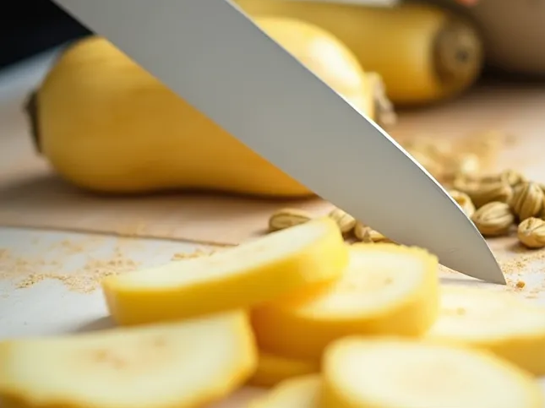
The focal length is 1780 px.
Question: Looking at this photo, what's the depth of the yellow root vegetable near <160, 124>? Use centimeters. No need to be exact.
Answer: 70

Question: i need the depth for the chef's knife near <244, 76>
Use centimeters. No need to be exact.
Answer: 64

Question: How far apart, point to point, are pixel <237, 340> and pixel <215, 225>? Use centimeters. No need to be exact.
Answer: 15

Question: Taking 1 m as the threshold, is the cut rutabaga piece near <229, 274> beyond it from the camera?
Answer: no

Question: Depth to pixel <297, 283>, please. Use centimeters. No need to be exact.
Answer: 56

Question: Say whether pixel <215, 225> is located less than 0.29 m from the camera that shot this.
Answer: no

